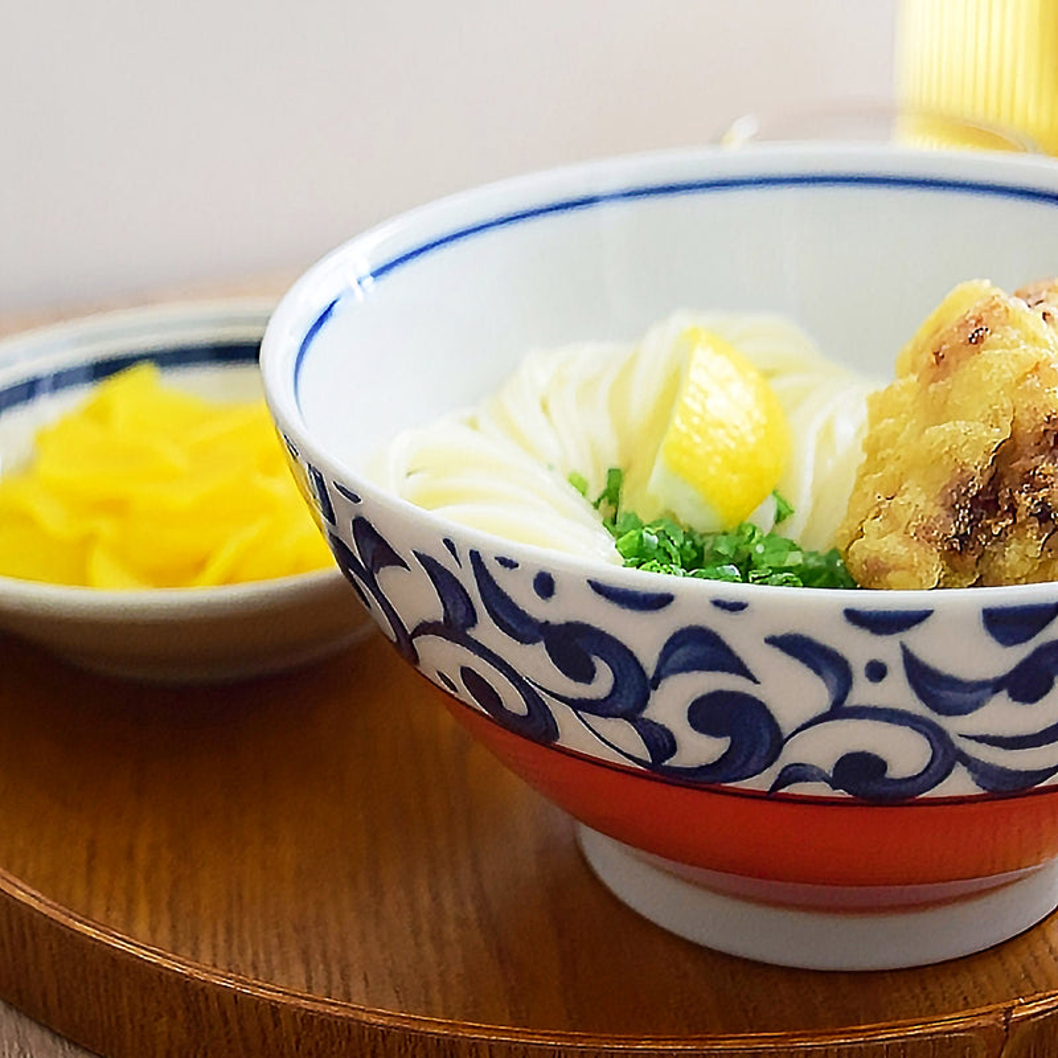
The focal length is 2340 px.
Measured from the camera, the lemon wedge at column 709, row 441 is forty centimetres away.
